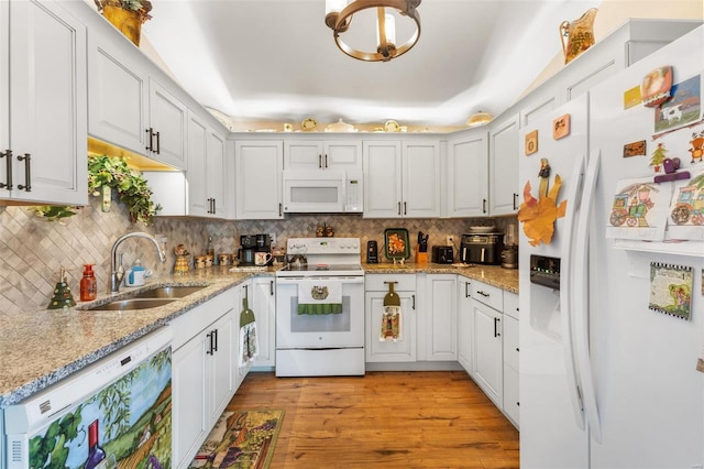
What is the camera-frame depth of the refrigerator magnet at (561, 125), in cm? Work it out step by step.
Edges: (562, 115), (562, 138)
Real size parallel to the image plane ≈ 9.3 cm
Size in pixels = 138 - 115 = 23 px
Focal length ≈ 310 px
Depth = focal length × real size / size in pixels = 310 × 9.3 / 23 = 125.3 cm
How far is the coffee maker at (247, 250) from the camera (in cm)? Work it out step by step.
Edges: (248, 234), (245, 265)
Real size parallel to the image plane ≈ 34.2 cm
Size in pixels = √((248 - 245)² + (265 - 234)²) = 31 px
Depth = focal length × real size / size in pixels = 310 × 34.2 / 31 = 342.0 cm
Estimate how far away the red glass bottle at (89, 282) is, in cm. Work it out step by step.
Edges: (88, 263), (88, 301)
Real size parallel to the image plane ≈ 20.4 cm
Size in pixels = 301 - 263 = 38 px
Depth = focal length × real size / size in pixels = 310 × 20.4 / 38 = 166.4 cm
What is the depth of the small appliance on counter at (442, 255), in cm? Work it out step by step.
Edges: (431, 254), (453, 254)
Real size parallel to the image plane ≈ 24.4 cm
Size in pixels = 453 - 431 = 22 px
Depth = focal length × real size / size in pixels = 310 × 24.4 / 22 = 343.8 cm
